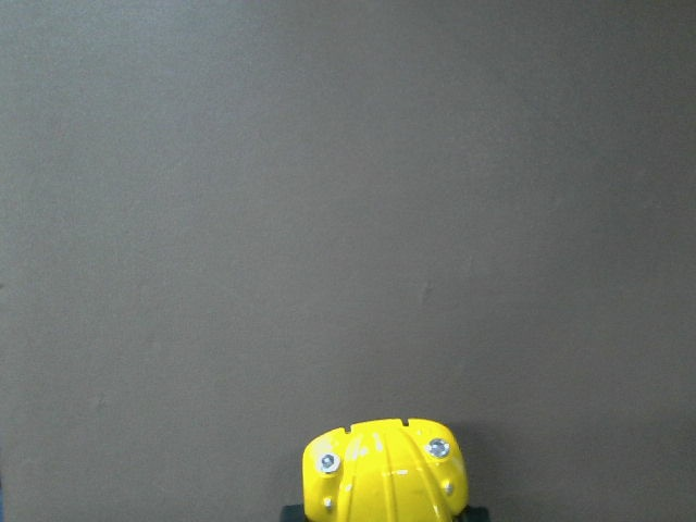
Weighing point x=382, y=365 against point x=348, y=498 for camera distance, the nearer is point x=348, y=498.
